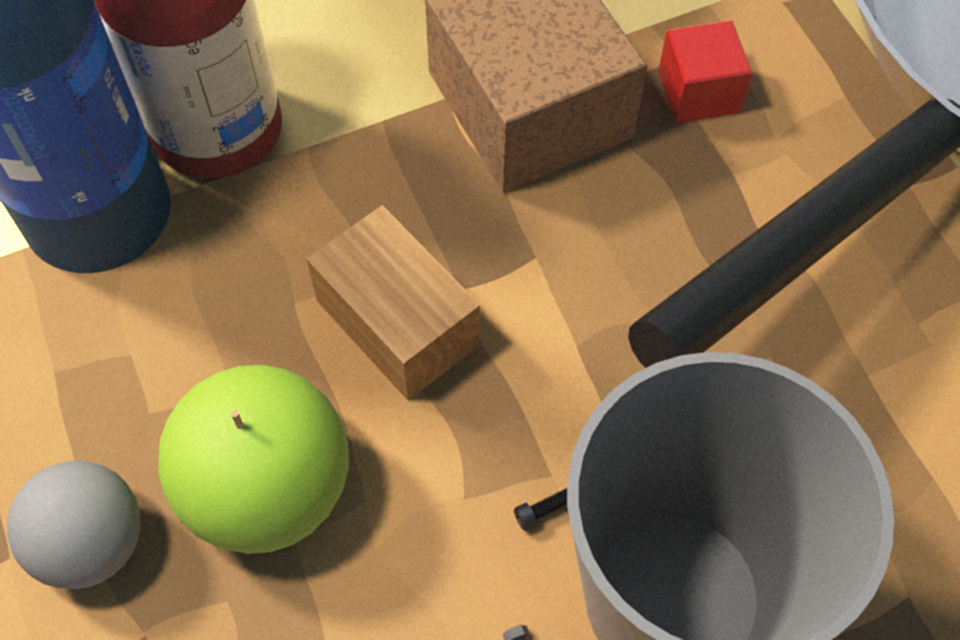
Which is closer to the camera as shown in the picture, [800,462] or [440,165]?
[800,462]

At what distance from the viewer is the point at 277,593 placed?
0.423 meters

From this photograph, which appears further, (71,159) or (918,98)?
(918,98)

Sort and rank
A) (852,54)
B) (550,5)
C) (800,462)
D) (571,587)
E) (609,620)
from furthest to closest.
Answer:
(852,54) → (550,5) → (571,587) → (800,462) → (609,620)

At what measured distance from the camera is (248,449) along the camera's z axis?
38.6 cm

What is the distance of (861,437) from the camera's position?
1.110 feet

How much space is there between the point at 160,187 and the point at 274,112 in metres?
0.056

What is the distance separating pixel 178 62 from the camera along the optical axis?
1.429 feet

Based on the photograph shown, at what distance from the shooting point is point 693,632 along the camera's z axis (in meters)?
0.413

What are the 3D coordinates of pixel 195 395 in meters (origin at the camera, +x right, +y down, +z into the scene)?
(-0.093, 0.025, 0.401)

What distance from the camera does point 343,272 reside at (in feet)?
1.456

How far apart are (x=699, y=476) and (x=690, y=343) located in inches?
1.89

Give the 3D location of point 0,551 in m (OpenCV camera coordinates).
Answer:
(-0.169, 0.081, 0.430)

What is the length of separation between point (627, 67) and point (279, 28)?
0.166m

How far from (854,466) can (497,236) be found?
191 millimetres

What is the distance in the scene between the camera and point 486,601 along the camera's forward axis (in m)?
0.422

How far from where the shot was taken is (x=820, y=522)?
1.207 feet

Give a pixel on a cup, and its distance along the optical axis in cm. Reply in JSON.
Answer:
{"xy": [726, 506], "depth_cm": 41.4}

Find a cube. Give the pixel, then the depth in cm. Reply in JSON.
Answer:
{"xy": [704, 71], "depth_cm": 49.2}
